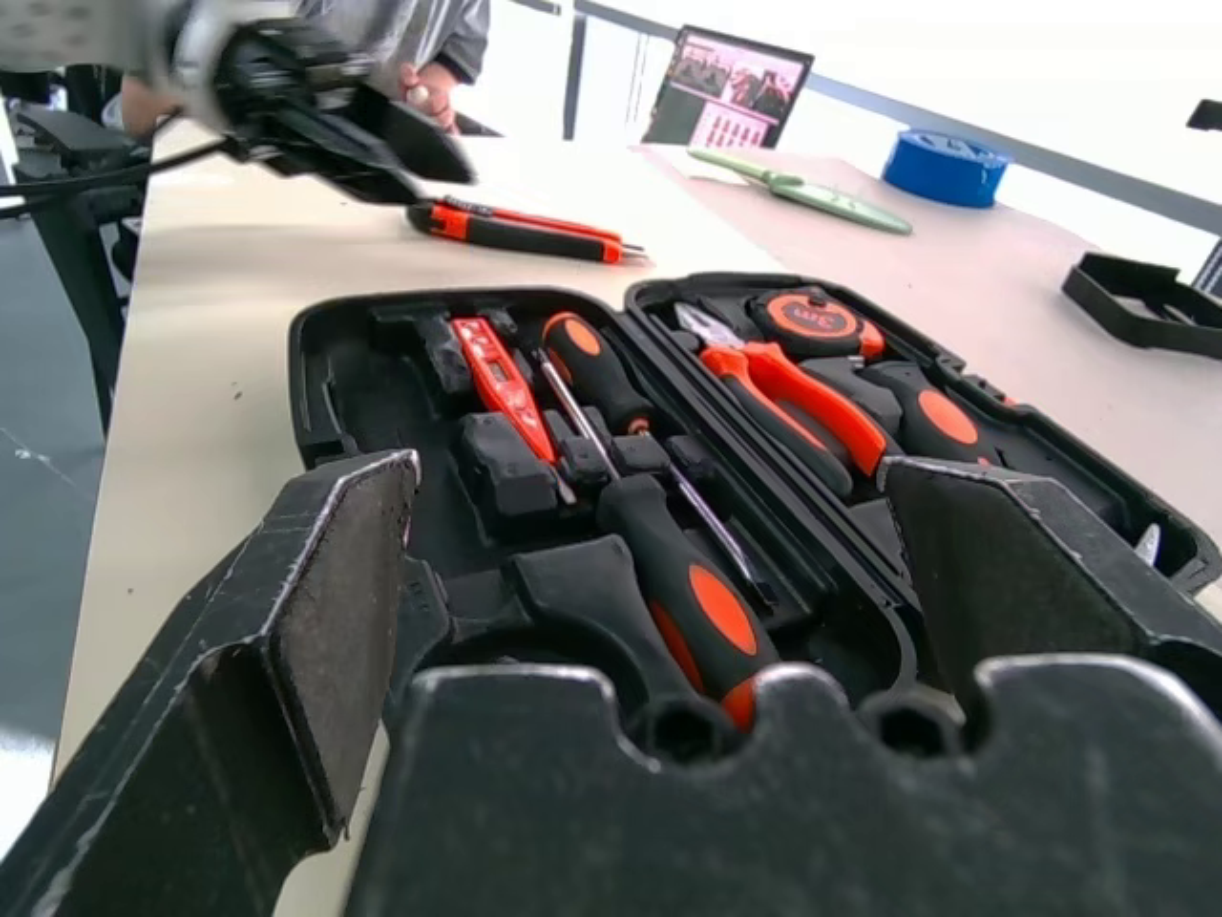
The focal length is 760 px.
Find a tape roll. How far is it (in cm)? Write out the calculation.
Pixel: (940, 167)
Endpoints: (893, 154), (997, 184)
Span in pixels = √((997 − 893)² + (184 − 154)²) = 108 px
Real span ≈ 10.9 cm
Depth = focal length × real span / span in pixels = 760 × 10.9 / 108 = 76.7 cm
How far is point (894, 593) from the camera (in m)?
0.225
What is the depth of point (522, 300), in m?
0.353
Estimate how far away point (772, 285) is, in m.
0.421
